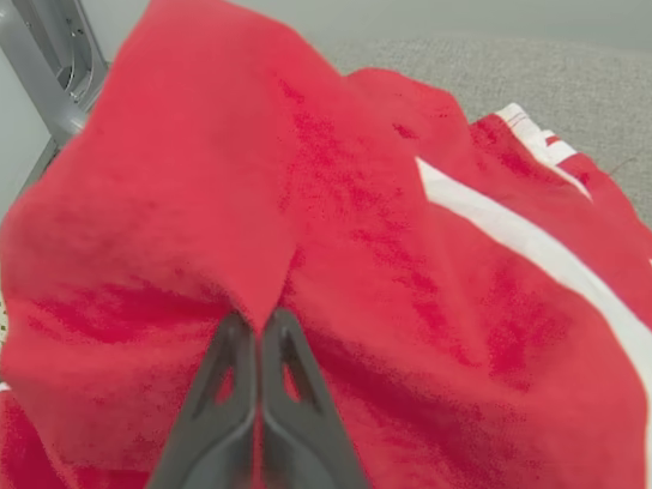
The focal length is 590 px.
Point (40, 243) appears at a camera distance of 121 mm.
From point (462, 89) to point (22, 472) it is 267 mm.
Point (22, 472) is at a depth of 137 mm.
Looking through the camera, point (462, 89) is about 315 mm away.
Seen from the camera, point (150, 205) lies at a depth of 117 mm.
The direct distance between point (150, 205) and point (138, 186) works out to 6 mm.
The estimated depth of point (273, 83) from the camera is 145 mm.
